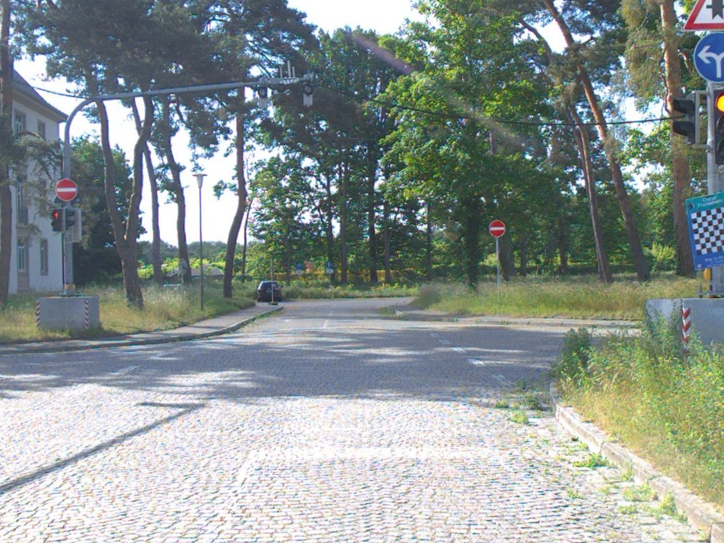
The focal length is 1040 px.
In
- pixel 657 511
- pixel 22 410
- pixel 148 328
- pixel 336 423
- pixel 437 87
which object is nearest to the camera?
pixel 657 511

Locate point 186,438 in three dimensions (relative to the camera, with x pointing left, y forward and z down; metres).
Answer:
(1.73, 10.26, 1.57)

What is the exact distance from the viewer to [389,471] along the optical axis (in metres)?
8.30

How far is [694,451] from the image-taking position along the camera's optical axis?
7775 mm

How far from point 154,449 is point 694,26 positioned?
313 inches

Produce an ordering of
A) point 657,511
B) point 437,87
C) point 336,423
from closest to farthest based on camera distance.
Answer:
point 657,511, point 336,423, point 437,87

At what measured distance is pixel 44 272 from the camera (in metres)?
64.5

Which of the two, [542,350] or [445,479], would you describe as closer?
[445,479]

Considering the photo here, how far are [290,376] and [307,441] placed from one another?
6339 millimetres

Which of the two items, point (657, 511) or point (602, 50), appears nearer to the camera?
point (657, 511)

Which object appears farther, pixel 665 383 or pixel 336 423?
pixel 336 423

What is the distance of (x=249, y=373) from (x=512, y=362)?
14.9ft

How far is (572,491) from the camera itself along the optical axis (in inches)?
298

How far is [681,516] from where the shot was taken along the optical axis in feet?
22.5

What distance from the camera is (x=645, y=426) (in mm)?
8937

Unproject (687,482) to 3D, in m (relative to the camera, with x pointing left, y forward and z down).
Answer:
(-2.34, 7.42, 1.44)

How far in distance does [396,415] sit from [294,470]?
336cm

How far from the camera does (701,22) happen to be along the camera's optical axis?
12.5 metres

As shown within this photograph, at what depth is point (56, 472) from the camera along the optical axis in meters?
8.71

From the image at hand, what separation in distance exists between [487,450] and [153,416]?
180 inches

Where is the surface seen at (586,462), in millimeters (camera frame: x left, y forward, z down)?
(-1899, 8743, 1538)

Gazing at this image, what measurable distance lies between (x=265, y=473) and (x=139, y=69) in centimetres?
2518

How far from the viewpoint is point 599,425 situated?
9.92 meters
